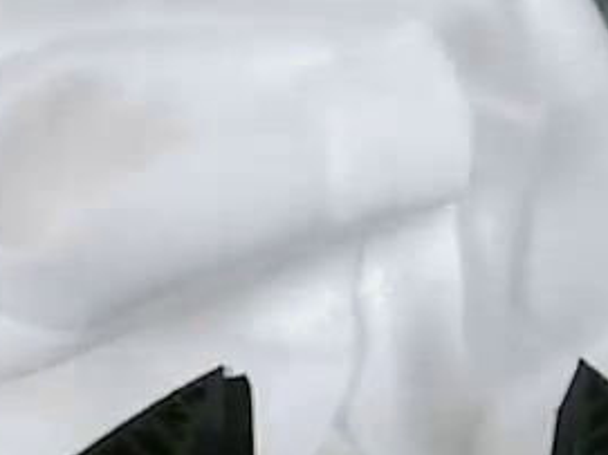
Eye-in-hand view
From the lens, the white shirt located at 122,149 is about 15.5 centimetres away.
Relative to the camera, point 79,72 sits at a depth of 15.5 centimetres.
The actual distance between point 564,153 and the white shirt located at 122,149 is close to 7.5 centimetres.
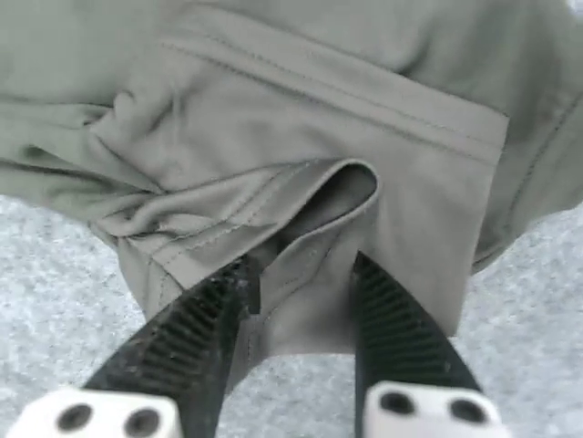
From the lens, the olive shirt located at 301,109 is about 13.4 centimetres away.
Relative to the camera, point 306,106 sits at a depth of 13.4 centimetres.
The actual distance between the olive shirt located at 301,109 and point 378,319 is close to 7.0 centimetres.
